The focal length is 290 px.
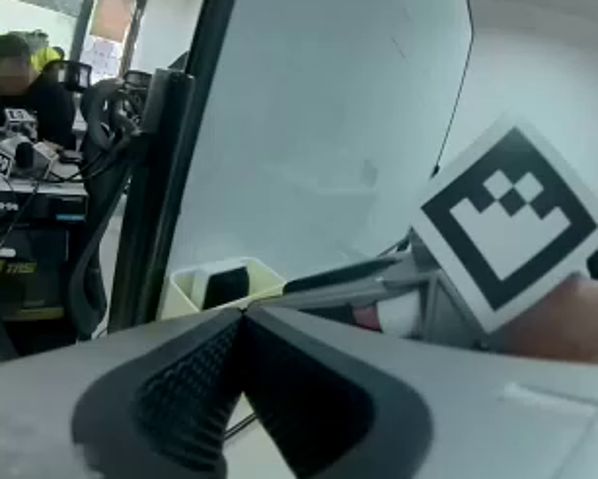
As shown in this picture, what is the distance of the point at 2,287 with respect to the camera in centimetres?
46.1

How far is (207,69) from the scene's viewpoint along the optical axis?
176 mm

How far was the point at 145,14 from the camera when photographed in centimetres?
257.7

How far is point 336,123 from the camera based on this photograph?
14.19 inches

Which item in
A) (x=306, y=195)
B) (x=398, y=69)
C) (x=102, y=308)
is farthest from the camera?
(x=102, y=308)

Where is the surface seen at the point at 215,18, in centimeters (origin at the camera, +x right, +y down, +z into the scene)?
(-5.3, -15.1, 15.8)

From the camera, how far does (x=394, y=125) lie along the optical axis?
54.6 centimetres

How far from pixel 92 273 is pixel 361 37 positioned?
33.52 inches

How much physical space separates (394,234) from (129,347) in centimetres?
101.6

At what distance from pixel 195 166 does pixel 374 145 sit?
0.376 m

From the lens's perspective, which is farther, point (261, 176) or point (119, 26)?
point (119, 26)

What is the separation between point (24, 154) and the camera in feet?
1.516

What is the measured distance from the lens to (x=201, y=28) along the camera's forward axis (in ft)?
0.518

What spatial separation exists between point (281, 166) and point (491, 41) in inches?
122.06

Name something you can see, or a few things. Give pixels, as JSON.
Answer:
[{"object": "box", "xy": [184, 287]}]

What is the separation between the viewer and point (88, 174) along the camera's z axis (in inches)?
25.26

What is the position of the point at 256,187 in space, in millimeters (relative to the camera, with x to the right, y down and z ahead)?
(-42, -51, 293)

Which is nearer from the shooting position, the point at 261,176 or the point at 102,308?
the point at 261,176
